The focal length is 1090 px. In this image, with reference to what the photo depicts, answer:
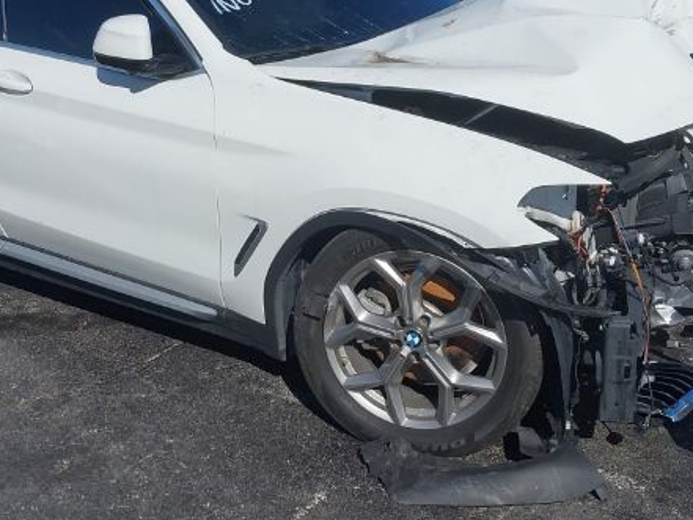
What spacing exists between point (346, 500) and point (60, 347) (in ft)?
5.32

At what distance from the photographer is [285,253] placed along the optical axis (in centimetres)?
360

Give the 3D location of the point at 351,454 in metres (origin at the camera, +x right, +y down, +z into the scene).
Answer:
(0.01, 0.64, 3.67)

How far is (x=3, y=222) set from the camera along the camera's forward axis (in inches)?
174

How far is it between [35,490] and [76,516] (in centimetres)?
22

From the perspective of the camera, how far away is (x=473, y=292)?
3333 millimetres

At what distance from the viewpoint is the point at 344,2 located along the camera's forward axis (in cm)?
433

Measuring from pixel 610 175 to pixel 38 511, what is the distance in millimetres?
2063

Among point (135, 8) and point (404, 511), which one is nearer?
point (404, 511)

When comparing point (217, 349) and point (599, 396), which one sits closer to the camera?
point (599, 396)

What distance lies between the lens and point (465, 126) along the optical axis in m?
3.45

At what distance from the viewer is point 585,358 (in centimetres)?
329

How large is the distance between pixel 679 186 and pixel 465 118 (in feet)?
2.56

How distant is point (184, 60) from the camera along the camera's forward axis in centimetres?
379

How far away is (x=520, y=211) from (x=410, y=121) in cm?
45

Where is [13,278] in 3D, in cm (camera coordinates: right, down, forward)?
(-160, 9, 522)

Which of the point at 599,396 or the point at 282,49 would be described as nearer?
the point at 599,396

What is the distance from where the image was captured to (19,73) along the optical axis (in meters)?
4.19

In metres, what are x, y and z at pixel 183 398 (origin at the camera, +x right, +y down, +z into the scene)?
(-0.60, 0.50, 4.04)

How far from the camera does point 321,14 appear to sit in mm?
4185

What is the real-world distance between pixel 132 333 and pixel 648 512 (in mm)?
2222
